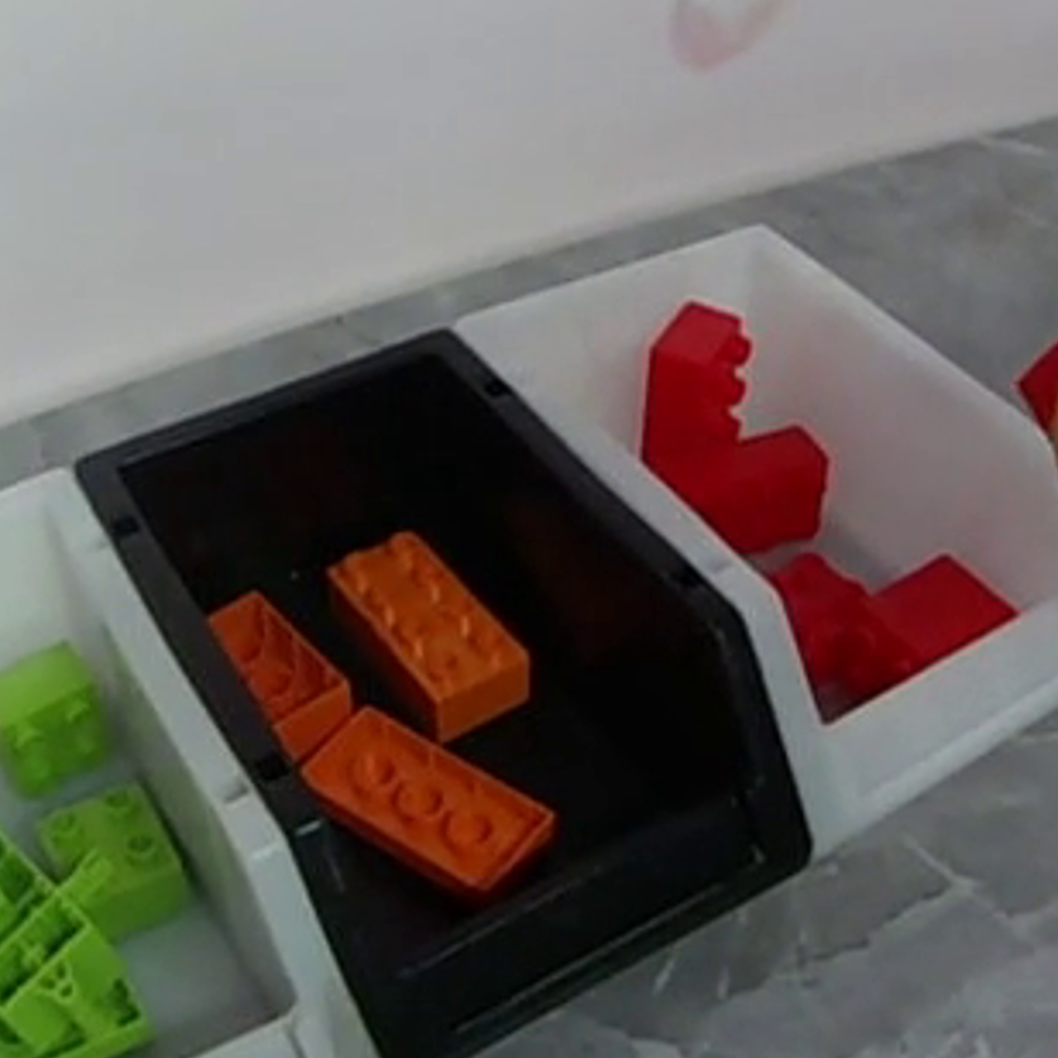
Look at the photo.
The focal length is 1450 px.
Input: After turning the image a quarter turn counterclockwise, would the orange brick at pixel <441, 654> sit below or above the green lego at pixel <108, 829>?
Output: above
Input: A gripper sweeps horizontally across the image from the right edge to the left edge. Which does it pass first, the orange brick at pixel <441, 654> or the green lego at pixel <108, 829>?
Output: the orange brick
